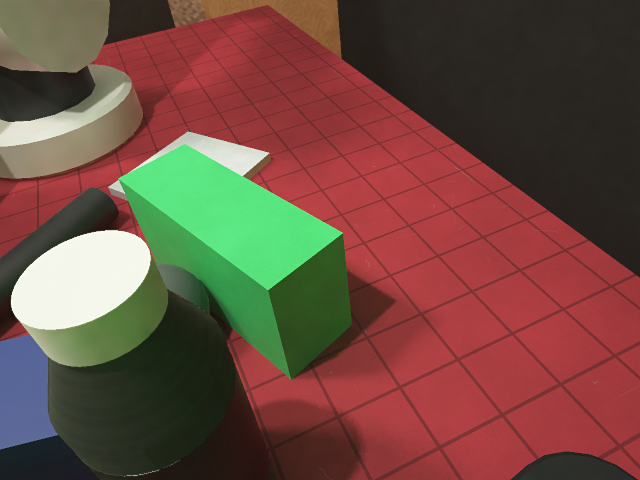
- Estimate the camera's range to the block seen at (246, 254). (Unit: centimeters)
- 19.6 centimetres.
- The block seen at (246, 254) to the bottle seen at (136, 367), how far in centimeters?
- 8.8 centimetres.
- Say which is nearer to the lens: pixel (160, 259) or pixel (192, 300).
- Pixel (192, 300).
- Pick the farther one: the bottle seen at (136, 367) or pixel (568, 454).
- Pixel (568, 454).
